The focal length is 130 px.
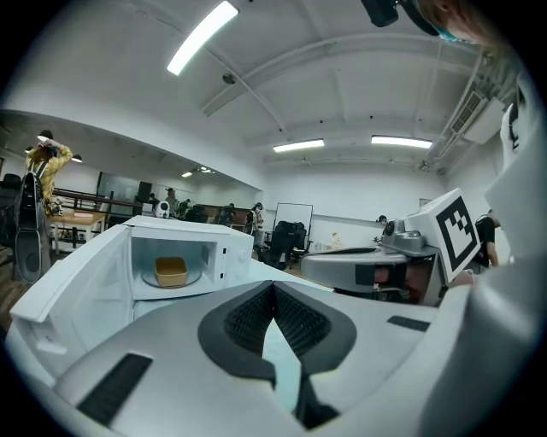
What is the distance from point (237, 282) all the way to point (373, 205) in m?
3.76

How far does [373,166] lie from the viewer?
9.591ft

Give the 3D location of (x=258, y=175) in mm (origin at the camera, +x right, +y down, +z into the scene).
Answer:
(-489, -1456, 4248)

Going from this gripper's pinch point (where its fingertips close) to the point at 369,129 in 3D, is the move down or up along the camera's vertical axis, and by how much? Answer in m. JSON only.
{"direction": "up", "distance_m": 1.898}

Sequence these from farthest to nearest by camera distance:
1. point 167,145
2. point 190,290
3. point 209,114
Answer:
point 209,114 > point 167,145 > point 190,290

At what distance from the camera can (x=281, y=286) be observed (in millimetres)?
98

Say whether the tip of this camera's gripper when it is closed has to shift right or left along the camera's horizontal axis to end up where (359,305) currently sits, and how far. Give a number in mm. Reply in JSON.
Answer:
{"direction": "right", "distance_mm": 39}

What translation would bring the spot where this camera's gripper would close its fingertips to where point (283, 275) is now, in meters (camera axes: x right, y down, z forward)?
(0.059, 0.317, 0.681)

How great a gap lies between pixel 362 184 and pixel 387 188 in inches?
27.14

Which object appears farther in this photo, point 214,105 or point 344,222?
point 344,222

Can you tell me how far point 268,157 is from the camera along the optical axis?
13.795ft

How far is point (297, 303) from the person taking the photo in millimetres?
74

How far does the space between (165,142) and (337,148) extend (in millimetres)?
4064

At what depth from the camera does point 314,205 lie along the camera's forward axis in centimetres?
372.7

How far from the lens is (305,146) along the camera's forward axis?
8.704 ft

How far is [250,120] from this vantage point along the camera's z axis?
8.954 feet

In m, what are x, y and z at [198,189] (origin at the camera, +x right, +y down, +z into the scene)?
(-3.219, -1.265, 5.093)

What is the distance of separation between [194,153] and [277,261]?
2.88 m

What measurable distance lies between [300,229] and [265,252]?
5.158 ft

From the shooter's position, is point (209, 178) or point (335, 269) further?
point (209, 178)

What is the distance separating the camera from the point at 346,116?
199.8 cm

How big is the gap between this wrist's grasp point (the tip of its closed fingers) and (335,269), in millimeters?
52

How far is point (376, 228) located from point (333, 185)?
1.67 m

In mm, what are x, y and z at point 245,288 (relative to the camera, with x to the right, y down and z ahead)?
(-21, 55, 93)

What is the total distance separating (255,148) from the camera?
3655 mm

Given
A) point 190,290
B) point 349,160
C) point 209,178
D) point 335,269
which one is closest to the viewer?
point 335,269

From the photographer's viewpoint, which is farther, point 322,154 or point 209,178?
point 209,178
